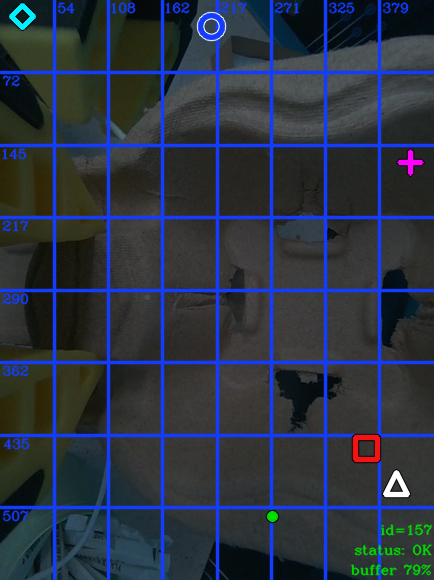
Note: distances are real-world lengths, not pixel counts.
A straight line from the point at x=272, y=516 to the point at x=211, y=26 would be 28 inches long.
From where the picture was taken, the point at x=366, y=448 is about 3 inches away.
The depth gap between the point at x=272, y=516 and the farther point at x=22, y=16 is 2 inches.
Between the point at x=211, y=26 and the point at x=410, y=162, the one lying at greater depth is the point at x=211, y=26.
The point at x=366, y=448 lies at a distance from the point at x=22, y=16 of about 7 inches.
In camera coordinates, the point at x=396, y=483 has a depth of 3 inches.
